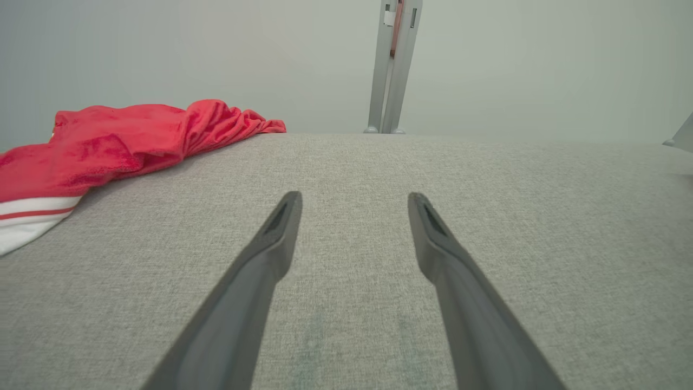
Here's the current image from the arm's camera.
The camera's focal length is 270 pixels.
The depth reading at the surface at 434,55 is 22.9 inches.
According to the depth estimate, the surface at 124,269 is 6.5 inches from the camera.
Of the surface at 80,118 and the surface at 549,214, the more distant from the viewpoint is the surface at 80,118.
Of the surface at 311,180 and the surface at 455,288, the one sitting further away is the surface at 311,180.
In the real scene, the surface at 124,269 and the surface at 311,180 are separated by 5.9 inches, point to point.
